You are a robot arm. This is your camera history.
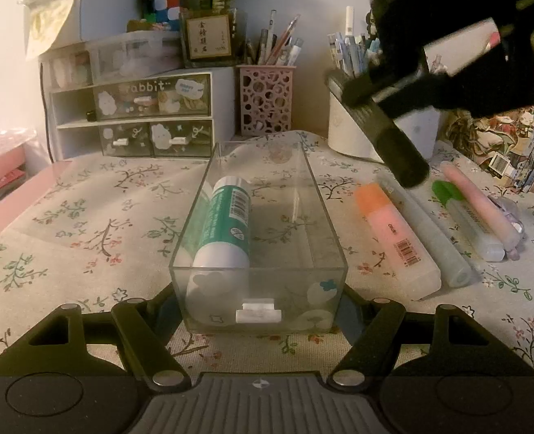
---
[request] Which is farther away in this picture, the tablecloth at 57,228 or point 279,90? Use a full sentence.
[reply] When the tablecloth at 57,228 and point 279,90 are compared by camera distance, the farther is point 279,90.
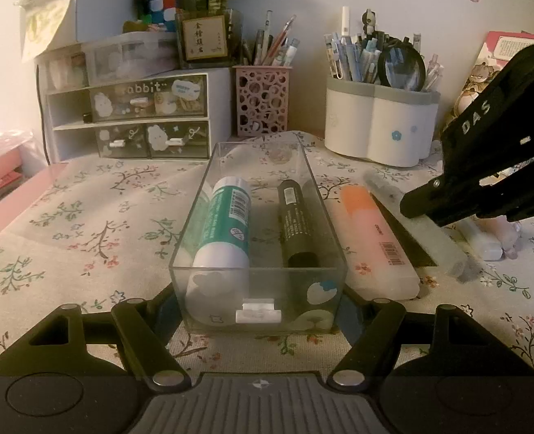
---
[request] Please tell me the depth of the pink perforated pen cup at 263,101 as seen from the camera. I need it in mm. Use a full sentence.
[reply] From the lens, the pink perforated pen cup at 263,101 is about 378 mm away.
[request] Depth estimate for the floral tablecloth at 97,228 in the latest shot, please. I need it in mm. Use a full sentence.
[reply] The estimated depth of the floral tablecloth at 97,228 in the latest shot from the camera is 208 mm.
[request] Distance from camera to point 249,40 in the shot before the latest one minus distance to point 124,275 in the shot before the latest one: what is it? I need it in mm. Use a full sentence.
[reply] Along the optical axis, point 249,40 in the shot before the latest one is offset behind point 124,275 in the shot before the latest one by 214 mm.
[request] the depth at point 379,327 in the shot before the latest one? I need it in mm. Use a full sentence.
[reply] The estimated depth of point 379,327 in the shot before the latest one from the camera is 78 mm.
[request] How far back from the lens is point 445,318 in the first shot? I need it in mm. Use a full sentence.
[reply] The range from the camera to point 445,318 in the first shot is 76 mm.
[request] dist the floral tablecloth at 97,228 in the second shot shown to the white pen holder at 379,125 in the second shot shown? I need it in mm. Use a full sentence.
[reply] The direct distance between the floral tablecloth at 97,228 in the second shot shown and the white pen holder at 379,125 in the second shot shown works out to 287 mm.
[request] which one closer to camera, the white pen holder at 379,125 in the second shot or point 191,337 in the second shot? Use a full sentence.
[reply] Between the white pen holder at 379,125 in the second shot and point 191,337 in the second shot, the one that comes first in depth is point 191,337 in the second shot.
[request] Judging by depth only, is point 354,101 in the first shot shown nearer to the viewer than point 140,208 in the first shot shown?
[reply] yes
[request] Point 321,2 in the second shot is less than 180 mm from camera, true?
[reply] no
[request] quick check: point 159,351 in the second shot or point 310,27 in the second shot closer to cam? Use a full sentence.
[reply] Between point 159,351 in the second shot and point 310,27 in the second shot, the one closer to the camera is point 159,351 in the second shot.
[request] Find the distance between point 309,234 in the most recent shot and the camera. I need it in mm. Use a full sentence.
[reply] Point 309,234 in the most recent shot appears at a camera distance of 176 mm.
